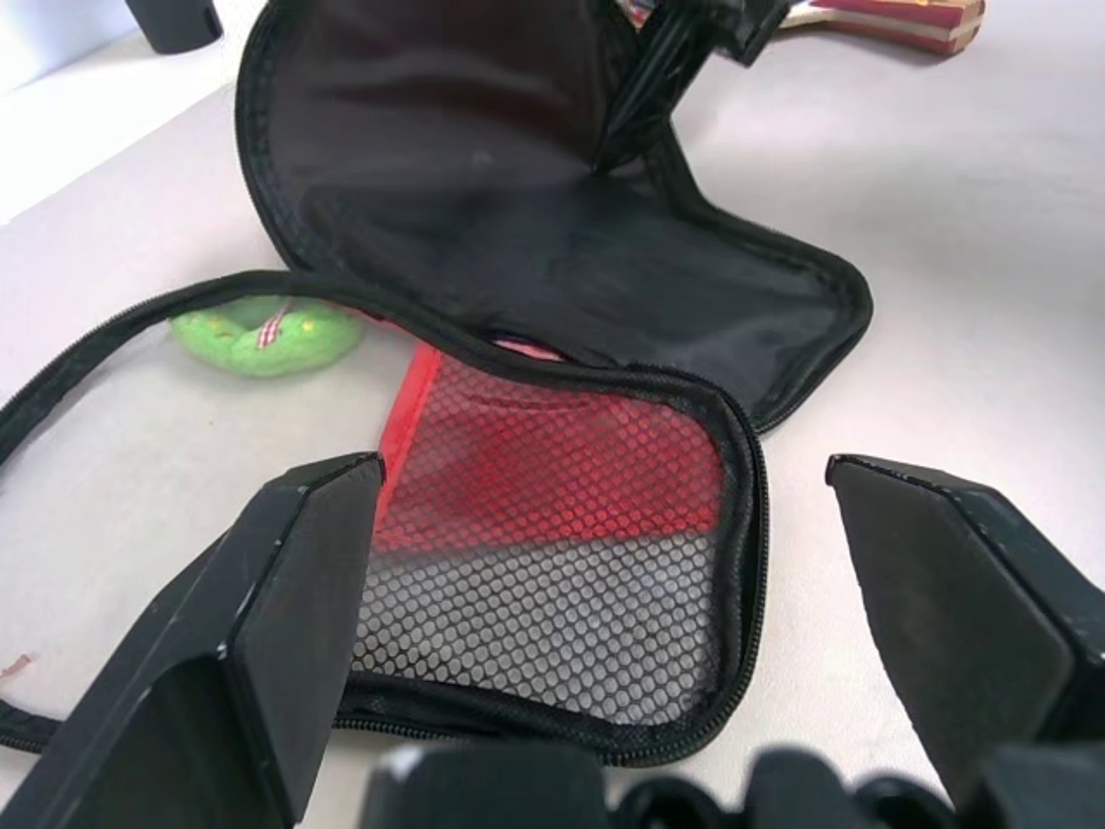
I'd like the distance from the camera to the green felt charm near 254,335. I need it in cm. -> about 25.7 centimetres
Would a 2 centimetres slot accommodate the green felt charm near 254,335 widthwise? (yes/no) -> no
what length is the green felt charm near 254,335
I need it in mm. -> about 72 millimetres
